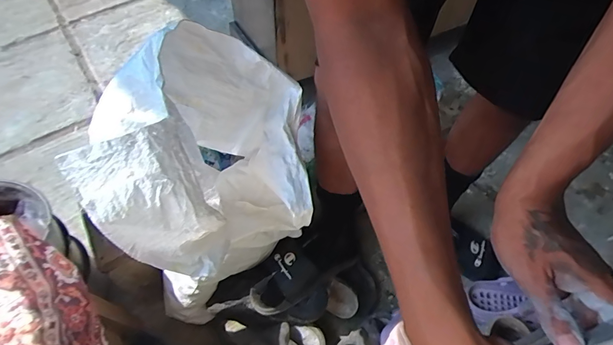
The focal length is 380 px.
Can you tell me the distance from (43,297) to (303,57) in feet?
2.726

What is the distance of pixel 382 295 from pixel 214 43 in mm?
664

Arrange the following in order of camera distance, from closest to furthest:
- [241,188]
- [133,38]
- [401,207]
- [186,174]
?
1. [401,207]
2. [186,174]
3. [241,188]
4. [133,38]

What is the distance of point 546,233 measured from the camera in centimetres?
28.9

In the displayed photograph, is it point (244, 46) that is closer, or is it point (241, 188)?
point (244, 46)

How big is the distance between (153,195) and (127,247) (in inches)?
2.89

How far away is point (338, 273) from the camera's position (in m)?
0.810

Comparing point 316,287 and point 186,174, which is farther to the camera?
point 316,287

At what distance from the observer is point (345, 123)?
277mm

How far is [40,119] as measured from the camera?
4.076ft

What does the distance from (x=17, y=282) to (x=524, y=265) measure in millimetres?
539

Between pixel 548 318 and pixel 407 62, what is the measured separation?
0.213 metres

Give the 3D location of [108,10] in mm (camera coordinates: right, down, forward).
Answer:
(-817, -668, 1549)

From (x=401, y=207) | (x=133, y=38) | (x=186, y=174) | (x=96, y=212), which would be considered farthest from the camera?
(x=133, y=38)

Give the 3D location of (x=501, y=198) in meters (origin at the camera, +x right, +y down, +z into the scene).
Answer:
(0.164, 0.022, 0.315)

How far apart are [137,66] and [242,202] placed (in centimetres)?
25.7

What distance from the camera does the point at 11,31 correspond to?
152.0 centimetres

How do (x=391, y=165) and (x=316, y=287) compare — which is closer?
(x=391, y=165)

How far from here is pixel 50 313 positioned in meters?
0.435

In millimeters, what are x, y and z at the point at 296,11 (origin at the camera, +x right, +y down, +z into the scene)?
(-25, -407, 949)

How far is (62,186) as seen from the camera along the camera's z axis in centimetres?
107.7

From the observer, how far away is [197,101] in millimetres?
510

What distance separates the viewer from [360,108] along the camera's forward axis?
26.4cm
